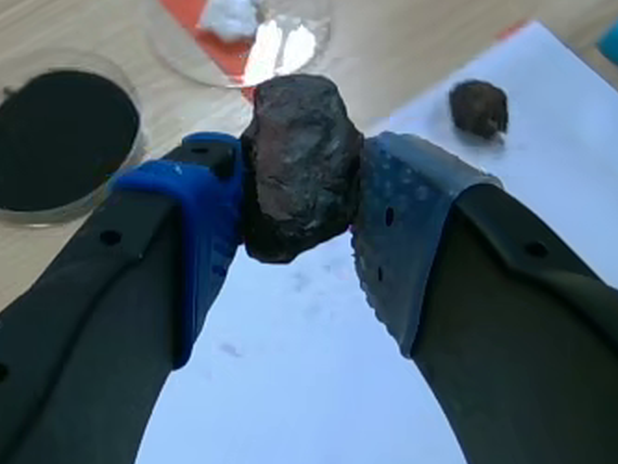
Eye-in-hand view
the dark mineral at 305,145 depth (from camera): 5 inches.
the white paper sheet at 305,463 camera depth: 10 inches.
